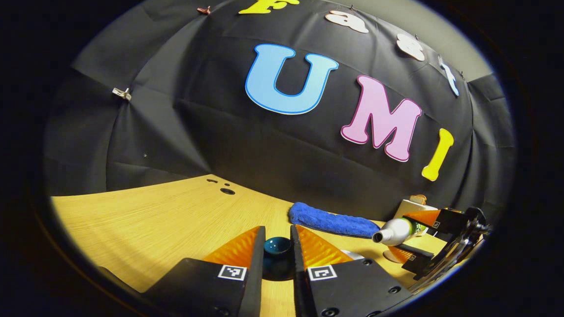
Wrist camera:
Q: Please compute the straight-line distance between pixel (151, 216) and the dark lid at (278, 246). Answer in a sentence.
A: A string stretched from pixel (151, 216) to the dark lid at (278, 246) would measure 0.234 m.
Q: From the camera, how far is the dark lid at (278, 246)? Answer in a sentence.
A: Relative to the camera, the dark lid at (278, 246) sits at a depth of 0.113 m.
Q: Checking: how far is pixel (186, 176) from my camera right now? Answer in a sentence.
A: Pixel (186, 176) appears at a camera distance of 0.585 m.
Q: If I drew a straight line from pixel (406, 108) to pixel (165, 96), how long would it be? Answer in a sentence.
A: As the crow flies, pixel (406, 108) to pixel (165, 96) is 1.007 m.
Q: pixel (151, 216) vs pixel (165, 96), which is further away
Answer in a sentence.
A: Depth comparison of pixel (151, 216) and pixel (165, 96): the farther is pixel (165, 96).
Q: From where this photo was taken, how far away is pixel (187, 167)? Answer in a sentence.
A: The distance between the camera and pixel (187, 167) comes out to 0.583 m.
